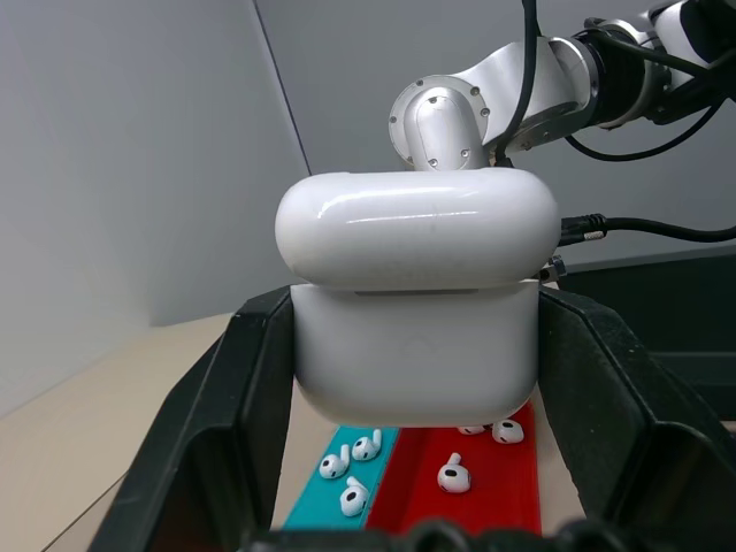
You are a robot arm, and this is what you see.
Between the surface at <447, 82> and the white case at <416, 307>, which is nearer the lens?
The white case at <416, 307> is nearer the lens.
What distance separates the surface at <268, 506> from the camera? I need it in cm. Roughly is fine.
It's about 7 centimetres away.
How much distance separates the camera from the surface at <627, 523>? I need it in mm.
Its depth is about 65 millimetres.
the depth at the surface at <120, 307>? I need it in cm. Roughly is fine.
It's about 85 centimetres away.
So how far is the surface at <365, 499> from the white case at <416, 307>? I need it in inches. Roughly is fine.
It comes to 8 inches.
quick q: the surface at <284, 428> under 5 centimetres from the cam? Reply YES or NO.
NO
